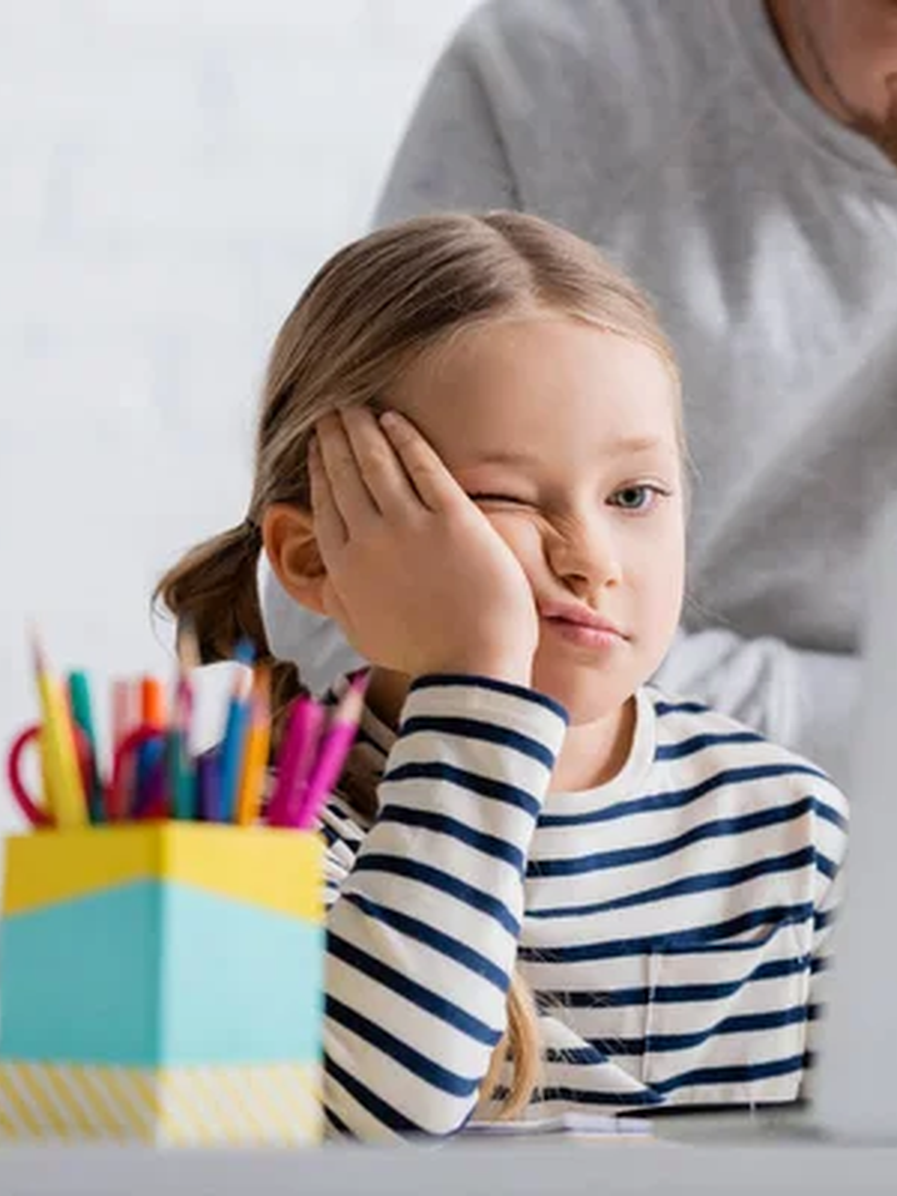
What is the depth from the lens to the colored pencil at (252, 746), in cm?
176.0
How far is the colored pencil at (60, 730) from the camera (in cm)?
176.3
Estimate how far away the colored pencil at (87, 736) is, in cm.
179.4
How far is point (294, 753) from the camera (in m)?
1.808
